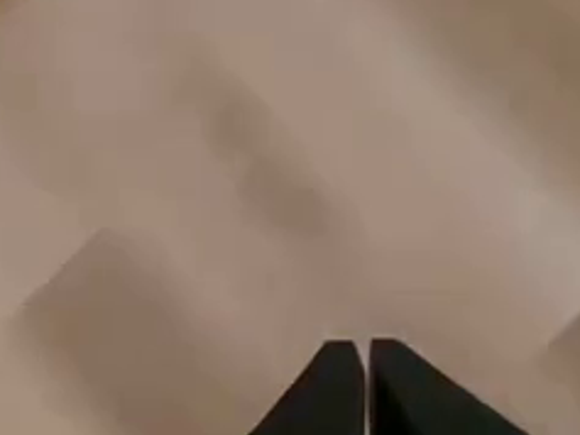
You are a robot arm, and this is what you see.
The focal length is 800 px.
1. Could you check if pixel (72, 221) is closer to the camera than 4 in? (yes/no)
no
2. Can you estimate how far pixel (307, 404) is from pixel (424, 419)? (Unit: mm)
I'd say 12 mm.
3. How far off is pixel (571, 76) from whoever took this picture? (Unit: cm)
It's 20.2 cm away.
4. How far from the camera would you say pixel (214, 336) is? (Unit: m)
About 0.209 m.
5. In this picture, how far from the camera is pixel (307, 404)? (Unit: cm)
Maybe 8.2 cm.
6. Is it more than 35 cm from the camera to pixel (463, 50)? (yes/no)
no
